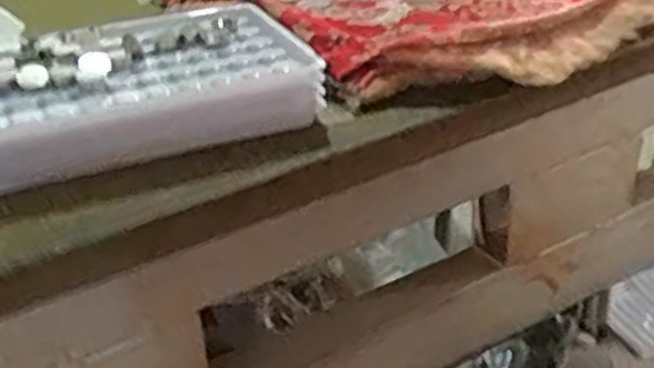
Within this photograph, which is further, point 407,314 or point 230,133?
point 407,314

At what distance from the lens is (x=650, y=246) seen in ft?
1.588

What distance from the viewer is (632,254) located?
478mm

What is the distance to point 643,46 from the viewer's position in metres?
0.370

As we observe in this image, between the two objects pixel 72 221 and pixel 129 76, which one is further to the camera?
pixel 129 76

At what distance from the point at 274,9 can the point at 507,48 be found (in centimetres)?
11.1

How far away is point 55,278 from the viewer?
0.247m

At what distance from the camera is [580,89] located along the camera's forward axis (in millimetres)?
353

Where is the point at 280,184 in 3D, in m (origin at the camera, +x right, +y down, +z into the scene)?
(-0.015, 0.000, 0.284)

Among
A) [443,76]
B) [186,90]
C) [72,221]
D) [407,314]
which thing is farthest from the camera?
[407,314]

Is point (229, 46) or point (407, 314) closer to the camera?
point (229, 46)

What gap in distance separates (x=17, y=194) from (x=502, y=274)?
241 mm

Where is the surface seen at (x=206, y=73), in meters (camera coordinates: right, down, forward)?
(-0.044, -0.040, 0.309)

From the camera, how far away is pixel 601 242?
458 millimetres

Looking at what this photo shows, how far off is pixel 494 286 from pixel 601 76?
119 mm

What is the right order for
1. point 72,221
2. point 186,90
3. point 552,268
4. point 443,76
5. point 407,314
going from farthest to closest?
point 552,268
point 407,314
point 443,76
point 186,90
point 72,221

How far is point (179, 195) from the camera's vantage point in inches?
10.66

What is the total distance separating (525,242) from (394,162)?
0.139 metres

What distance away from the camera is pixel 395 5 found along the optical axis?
38.4 cm

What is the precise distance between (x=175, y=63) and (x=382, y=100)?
3.12 inches

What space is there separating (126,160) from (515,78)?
0.494 feet

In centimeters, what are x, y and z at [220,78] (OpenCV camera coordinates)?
(-3.8, -3.8, 30.4)

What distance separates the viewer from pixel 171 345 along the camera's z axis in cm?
32.0
